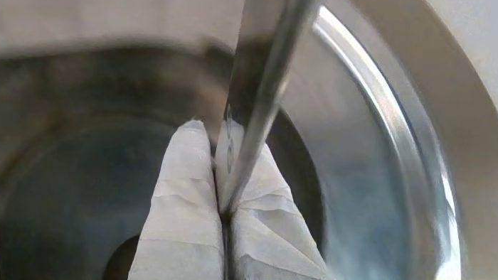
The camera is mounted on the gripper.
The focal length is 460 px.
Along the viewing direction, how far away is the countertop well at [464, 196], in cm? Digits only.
19.3
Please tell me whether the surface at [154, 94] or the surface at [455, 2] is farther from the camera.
surface at [455, 2]
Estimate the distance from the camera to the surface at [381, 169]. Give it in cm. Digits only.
18.9
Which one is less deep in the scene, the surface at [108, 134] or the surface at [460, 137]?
surface at [108, 134]
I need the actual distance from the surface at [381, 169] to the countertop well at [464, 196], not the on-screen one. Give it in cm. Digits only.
3.4
